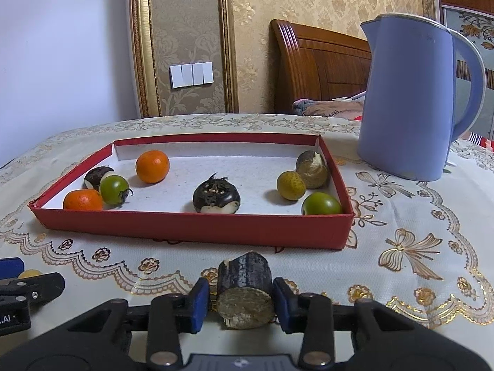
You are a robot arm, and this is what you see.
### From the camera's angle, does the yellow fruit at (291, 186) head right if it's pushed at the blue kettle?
yes

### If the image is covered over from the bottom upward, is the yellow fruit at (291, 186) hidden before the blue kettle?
yes

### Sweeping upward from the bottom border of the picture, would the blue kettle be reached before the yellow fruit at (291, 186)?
no

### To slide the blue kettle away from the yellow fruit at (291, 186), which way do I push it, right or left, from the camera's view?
right

